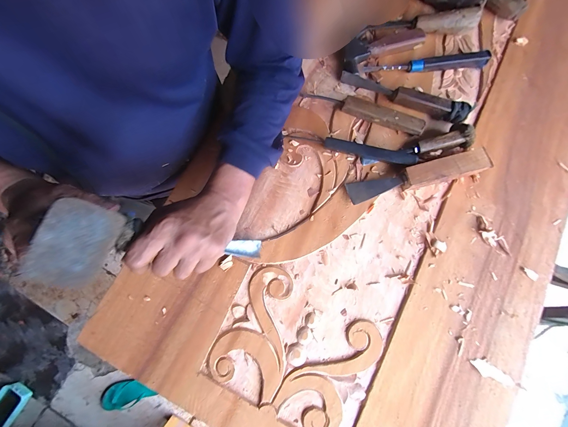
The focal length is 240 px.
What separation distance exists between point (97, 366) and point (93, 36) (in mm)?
1469

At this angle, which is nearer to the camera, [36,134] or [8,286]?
[36,134]

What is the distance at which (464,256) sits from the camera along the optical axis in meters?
0.38

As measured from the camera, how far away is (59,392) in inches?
44.01

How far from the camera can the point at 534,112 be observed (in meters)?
0.42

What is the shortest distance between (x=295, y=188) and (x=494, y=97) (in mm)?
403

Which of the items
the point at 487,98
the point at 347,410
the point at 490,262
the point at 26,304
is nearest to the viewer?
the point at 347,410

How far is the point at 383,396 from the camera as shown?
33.9cm

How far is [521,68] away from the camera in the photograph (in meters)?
0.46

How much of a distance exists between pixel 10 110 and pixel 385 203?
45.5cm

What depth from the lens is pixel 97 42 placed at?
0.20 meters

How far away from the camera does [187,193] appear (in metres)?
0.40

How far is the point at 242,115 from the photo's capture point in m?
0.33

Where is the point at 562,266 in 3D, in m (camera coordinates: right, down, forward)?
(0.455, 0.087, 0.400)

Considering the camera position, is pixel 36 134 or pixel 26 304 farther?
pixel 26 304

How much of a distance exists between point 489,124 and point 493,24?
0.683 feet

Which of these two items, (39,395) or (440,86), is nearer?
(440,86)

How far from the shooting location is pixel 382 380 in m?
0.34

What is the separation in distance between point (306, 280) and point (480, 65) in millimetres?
503

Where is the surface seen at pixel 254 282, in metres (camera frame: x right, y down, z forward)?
(-0.046, 0.105, 0.374)

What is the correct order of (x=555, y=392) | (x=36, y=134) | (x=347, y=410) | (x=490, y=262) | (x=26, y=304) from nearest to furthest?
1. (x=36, y=134)
2. (x=347, y=410)
3. (x=490, y=262)
4. (x=555, y=392)
5. (x=26, y=304)

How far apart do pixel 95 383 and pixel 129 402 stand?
191 mm

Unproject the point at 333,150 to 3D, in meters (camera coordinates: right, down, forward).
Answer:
(0.083, -0.106, 0.414)
